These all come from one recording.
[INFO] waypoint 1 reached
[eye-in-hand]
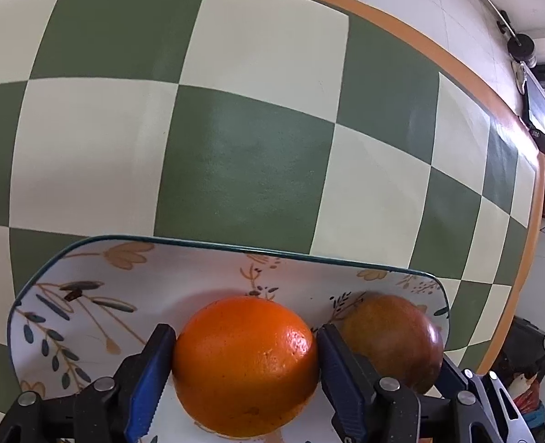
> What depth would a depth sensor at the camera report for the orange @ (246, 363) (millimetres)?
The depth of the orange @ (246, 363) is 89 mm.
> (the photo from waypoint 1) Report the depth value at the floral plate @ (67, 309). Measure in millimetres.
Measured from the camera, the floral plate @ (67, 309) is 95 mm away.
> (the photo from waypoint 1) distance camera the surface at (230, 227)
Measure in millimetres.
The picture puts the surface at (230, 227) at a depth of 131 mm.
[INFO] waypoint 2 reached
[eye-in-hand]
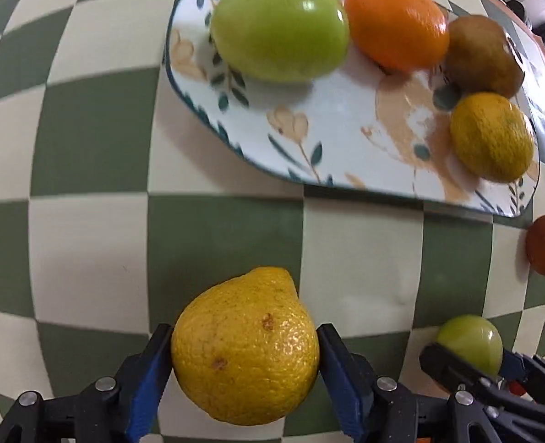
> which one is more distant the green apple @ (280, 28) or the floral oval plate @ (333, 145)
In this photo, of the green apple @ (280, 28) and the floral oval plate @ (333, 145), the more distant one is the floral oval plate.
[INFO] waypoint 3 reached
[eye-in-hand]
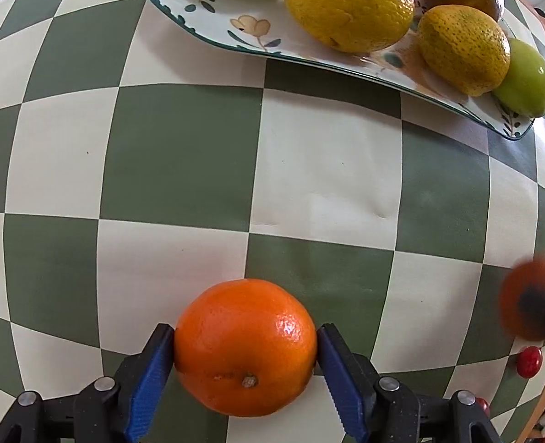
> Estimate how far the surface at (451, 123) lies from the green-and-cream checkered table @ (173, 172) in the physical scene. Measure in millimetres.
As the crow flies, the green-and-cream checkered table @ (173, 172) to the surface at (451, 123) is 172 mm.
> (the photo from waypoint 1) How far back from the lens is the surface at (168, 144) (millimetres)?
The surface at (168, 144) is at a depth of 115 mm.
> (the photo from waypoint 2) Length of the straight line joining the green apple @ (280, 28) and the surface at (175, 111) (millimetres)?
Going straight from the green apple @ (280, 28) to the surface at (175, 111) covers 68 mm.
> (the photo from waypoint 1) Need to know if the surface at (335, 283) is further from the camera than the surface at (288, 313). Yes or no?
yes
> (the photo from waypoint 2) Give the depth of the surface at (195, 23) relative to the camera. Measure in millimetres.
Relative to the camera, the surface at (195, 23) sits at a depth of 119 mm.
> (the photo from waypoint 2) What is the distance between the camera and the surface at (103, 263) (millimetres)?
Measured from the camera, the surface at (103, 263) is 125 mm away.
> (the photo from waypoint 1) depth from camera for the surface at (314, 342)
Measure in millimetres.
The surface at (314, 342) lies at roughly 108 mm from the camera.
